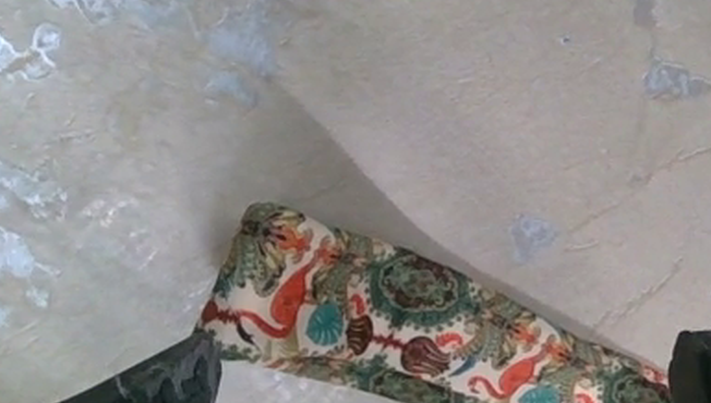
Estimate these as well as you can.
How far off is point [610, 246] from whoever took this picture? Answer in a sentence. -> Seen from the camera, point [610, 246] lies at a depth of 0.268 meters.
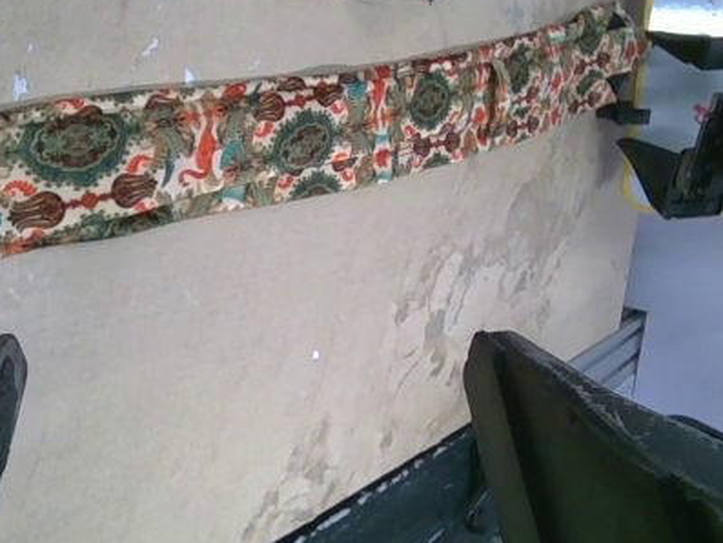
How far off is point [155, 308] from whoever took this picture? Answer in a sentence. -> Seen from the camera, point [155, 308] lies at a depth of 0.303 meters.
